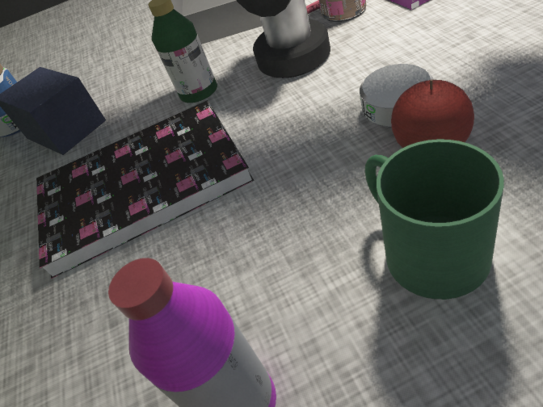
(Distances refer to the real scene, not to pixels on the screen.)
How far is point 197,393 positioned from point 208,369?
0.02 meters

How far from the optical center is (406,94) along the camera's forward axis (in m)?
0.45

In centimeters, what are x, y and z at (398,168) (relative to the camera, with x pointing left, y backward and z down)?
(-10.5, -37.3, -2.9)

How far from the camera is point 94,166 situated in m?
0.59

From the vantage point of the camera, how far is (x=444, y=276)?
34.9cm

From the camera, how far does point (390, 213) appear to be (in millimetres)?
329

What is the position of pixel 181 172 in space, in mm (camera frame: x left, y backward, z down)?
(105, -540, -36)

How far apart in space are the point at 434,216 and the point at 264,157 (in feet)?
0.71

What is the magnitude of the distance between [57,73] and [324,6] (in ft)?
1.37

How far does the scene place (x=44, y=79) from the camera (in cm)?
67.7

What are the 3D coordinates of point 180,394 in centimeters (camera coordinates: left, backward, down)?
(5.3, -27.1, 11.2)

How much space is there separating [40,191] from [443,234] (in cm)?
49.4

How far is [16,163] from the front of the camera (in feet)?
2.27

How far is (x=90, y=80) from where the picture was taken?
0.82m

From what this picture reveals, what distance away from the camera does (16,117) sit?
0.68 metres

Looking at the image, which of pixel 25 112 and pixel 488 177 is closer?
pixel 488 177

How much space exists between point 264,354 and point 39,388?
0.21 meters

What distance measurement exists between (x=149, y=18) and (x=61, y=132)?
401 mm

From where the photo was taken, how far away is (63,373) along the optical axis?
16.62 inches

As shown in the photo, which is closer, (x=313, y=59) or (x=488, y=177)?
(x=488, y=177)
